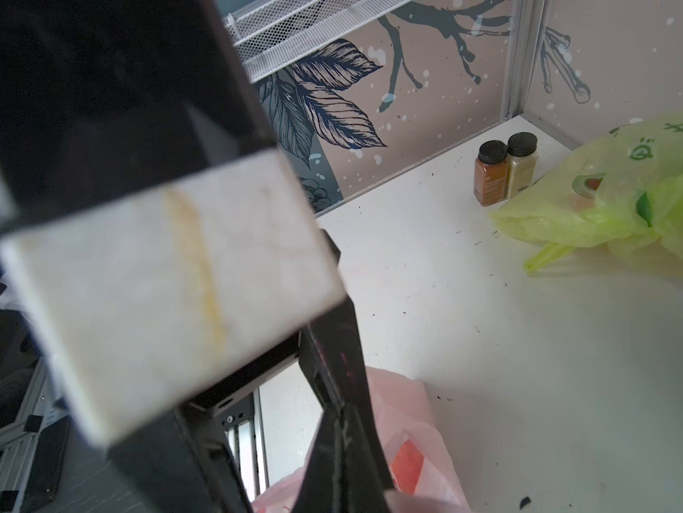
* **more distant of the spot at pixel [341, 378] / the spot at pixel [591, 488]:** The spot at pixel [591, 488].
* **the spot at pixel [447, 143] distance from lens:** 73.8cm.
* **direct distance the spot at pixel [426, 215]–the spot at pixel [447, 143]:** 26.0cm.
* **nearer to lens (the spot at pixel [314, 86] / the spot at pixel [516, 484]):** The spot at pixel [516, 484].
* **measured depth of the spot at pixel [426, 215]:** 59.0cm.
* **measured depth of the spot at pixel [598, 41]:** 49.0cm.
